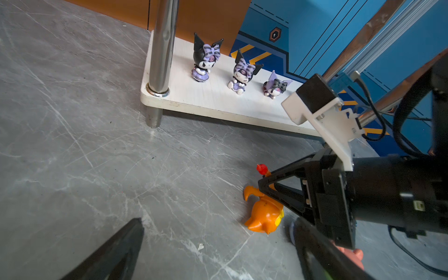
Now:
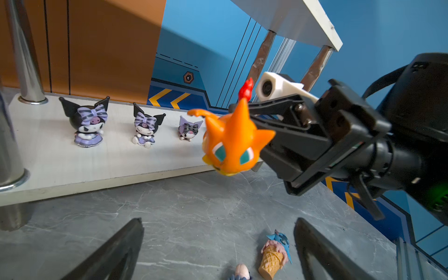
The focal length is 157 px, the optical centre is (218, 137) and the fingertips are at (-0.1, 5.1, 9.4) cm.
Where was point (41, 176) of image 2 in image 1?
[175, 94]
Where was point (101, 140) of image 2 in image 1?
[207, 78]
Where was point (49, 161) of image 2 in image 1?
[177, 85]
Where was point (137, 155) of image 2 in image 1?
[231, 98]
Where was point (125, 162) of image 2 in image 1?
[224, 101]
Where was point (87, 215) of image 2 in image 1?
[191, 135]
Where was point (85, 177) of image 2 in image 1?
[200, 103]
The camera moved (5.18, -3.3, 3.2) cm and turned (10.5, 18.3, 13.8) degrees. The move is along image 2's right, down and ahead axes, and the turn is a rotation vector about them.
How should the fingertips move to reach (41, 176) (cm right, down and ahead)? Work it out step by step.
Match in image 1: (175, 94)
Lens distortion: small
Without the rotation = (175, 94) rotated by (-10.5, -18.3, -13.8) degrees = (109, 139)
Parallax in x = 109 − 41 = 68 px
Pixels from centre = 109 − 218 = -109 px
Depth = (focal length × move right − pixels from centre × move ahead) / parallax = (157 × 5.18 − (-109) × 3.2) / 68 = (813.26 − (-348.8)) / 68 = 1162.06 / 68 = 17.1 cm
Right of the camera = (x − centre x) × depth / focal length = (41 − 218) × 17.1 / 157 = -19.3 cm
Down from the camera = (y − centre y) × depth / focal length = (176 − 137) × 17.1 / 157 = 4.2 cm
From the fingertips = (right, down, depth) − fingertips = (-19.3, 4.2, 17.1) − (-0.1, 5.1, 9.4) = (-19.2, -0.9, 7.7) cm
Between the fingers? no
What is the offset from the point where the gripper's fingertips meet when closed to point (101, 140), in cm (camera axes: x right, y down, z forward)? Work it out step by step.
Match in image 1: (207, 78)
Lens distortion: small
Without the rotation = (207, 78) rotated by (-10.5, -18.3, -13.8) degrees = (145, 116)
Parallax in x = 145 − 101 = 44 px
Pixels from centre = 145 − 218 = -73 px
Depth = (focal length × move right − pixels from centre × move ahead) / parallax = (157 × 5.18 − (-73) × 3.2) / 44 = (813.26 − (-233.6)) / 44 = 1046.86 / 44 = 23.8 cm
Right of the camera = (x − centre x) × depth / focal length = (101 − 218) × 23.8 / 157 = -17.7 cm
Down from the camera = (y − centre y) × depth / focal length = (140 − 137) × 23.8 / 157 = 0.5 cm
From the fingertips = (right, down, depth) − fingertips = (-17.7, 0.5, 23.8) − (-0.1, 5.1, 9.4) = (-17.6, -4.6, 14.4) cm
Between the fingers? no
